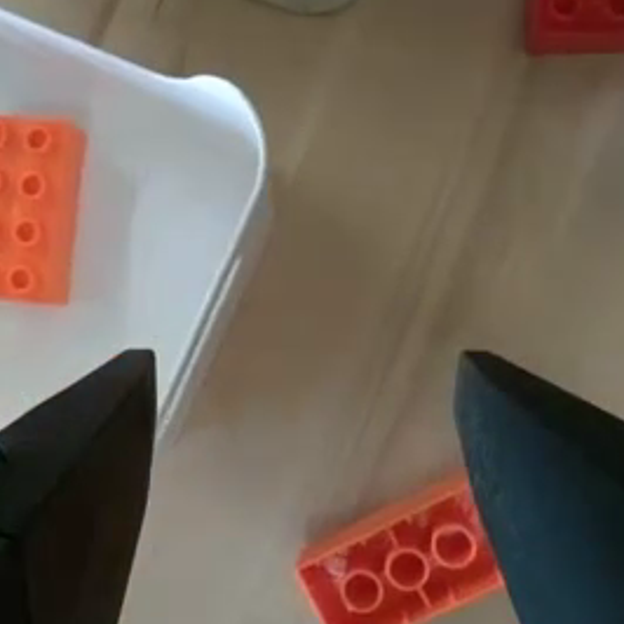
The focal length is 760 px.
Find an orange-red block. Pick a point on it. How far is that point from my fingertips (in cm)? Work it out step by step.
Where the fingertips would meet: at (320, 390), depth ≈ 11.0 cm
Orange-red block: at (402, 568), depth ≈ 23.6 cm
Forward = object depth − fingertip depth = 23.6 − 11.0 = 12.6 cm
Right of the fingertips ≈ 3.7 cm
Down from the fingertips ≈ 7.8 cm
Straight-line distance = √(forward² + right² + down²) = √(12.6² + 3.7² + 7.8²) = 15.3 cm
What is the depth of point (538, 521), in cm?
8.4
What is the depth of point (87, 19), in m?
0.283
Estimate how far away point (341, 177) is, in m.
0.263
